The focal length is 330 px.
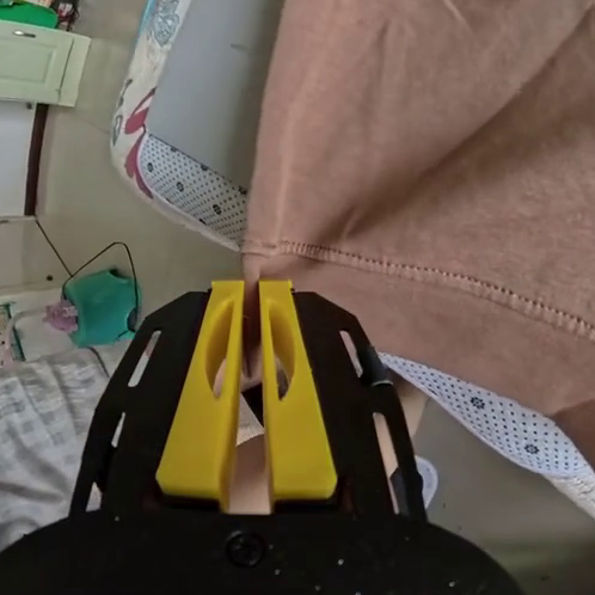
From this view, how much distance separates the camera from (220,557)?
43mm

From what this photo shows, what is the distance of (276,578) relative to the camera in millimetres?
41

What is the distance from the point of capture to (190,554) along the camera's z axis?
0.042m

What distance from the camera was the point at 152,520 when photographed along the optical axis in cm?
4.6

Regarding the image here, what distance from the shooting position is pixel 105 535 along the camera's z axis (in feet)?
0.137

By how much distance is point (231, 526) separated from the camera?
48mm

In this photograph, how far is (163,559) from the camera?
0.041 m

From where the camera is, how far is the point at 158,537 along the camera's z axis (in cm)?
4.4

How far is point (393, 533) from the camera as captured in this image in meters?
0.049
